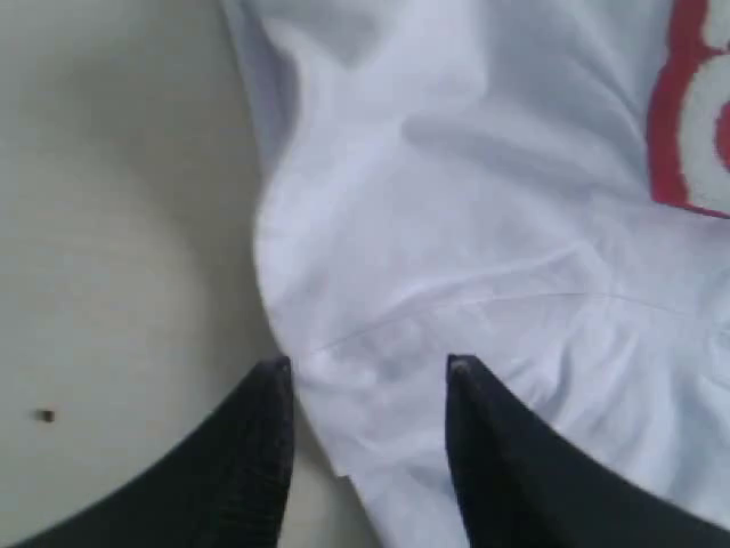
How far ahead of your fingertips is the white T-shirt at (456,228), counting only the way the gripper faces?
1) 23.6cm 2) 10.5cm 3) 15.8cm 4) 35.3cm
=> 2) 10.5cm
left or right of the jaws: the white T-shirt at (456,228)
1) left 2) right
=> 2) right
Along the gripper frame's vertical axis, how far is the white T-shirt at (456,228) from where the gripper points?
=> Up by 0.3cm
